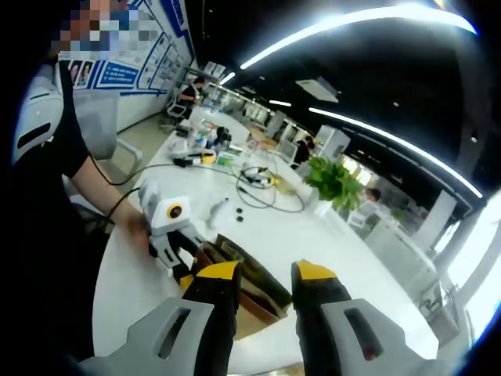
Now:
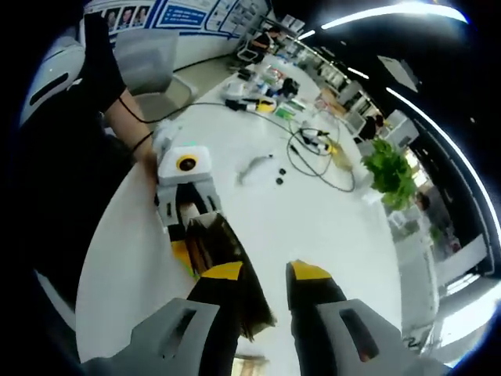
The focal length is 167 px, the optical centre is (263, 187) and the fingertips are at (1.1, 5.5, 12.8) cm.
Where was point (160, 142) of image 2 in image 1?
[148, 198]
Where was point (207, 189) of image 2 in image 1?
[191, 232]
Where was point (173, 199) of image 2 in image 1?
[168, 245]
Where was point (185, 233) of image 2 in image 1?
[190, 271]
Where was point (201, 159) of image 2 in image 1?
[185, 206]
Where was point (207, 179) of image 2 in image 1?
[189, 225]
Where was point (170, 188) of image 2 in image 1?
[161, 237]
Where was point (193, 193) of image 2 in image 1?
[182, 238]
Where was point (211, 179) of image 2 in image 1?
[191, 225]
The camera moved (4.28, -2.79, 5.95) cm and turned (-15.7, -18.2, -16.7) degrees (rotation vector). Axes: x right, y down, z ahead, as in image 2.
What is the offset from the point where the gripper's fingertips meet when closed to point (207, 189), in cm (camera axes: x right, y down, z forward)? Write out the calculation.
In image 1: (191, 232)
Lens distortion: too large to triangulate
Depth ≈ 23.9 cm
Right of the camera ≈ -8.4 cm
Down from the camera ≈ 0.2 cm
From the fingertips = (right, down, depth) − fingertips = (-8.4, 0.2, 23.9) − (1.1, 5.5, 12.8) = (-9.5, -5.3, 11.1) cm
If I closed now, would that point be between the fingertips? no
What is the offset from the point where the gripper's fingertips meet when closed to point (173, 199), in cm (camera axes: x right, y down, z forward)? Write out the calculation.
In image 1: (168, 245)
Lens distortion: too large to triangulate
Depth ≈ 20.3 cm
Right of the camera ≈ -12.3 cm
Down from the camera ≈ 1.6 cm
From the fingertips = (right, down, depth) − fingertips = (-12.3, 1.6, 20.3) − (1.1, 5.5, 12.8) = (-13.4, -3.9, 7.5) cm
If I closed now, would that point be between the fingertips? no
